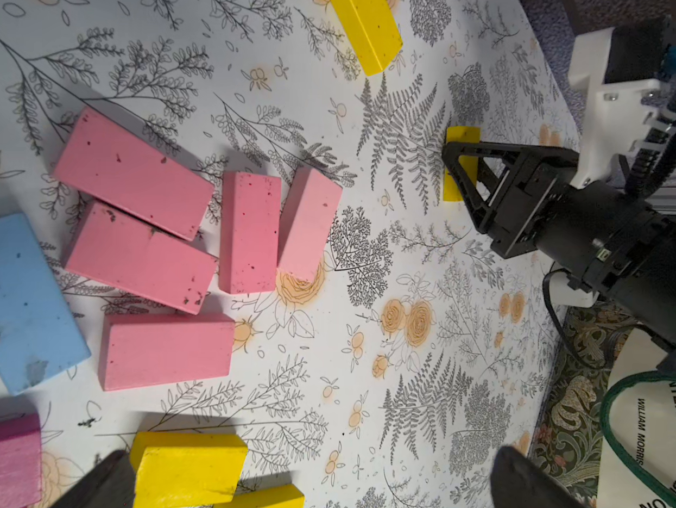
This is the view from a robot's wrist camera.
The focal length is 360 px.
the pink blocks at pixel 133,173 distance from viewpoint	0.148 m
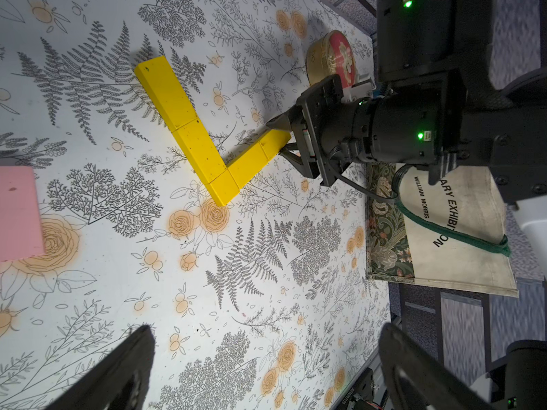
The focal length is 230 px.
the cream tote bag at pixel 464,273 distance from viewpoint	0.434 m
